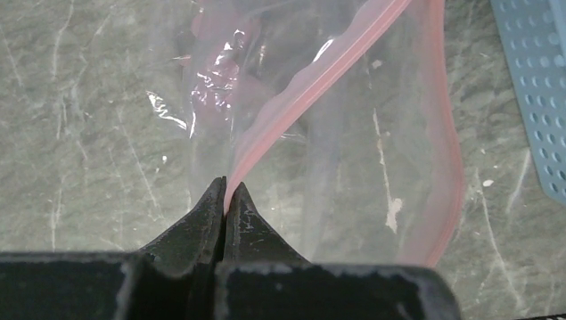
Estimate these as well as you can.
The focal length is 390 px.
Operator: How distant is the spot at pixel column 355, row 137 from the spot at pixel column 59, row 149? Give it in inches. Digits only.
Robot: 10.9
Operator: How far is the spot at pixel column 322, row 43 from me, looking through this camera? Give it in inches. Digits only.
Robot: 12.9
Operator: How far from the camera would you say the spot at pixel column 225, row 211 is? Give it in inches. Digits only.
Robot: 4.2
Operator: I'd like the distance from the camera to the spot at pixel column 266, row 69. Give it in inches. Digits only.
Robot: 13.1
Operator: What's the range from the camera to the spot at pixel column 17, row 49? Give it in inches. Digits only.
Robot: 12.9
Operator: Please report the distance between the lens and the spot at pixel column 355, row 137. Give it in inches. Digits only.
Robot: 13.5
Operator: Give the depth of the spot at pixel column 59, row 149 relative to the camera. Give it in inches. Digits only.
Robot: 13.7
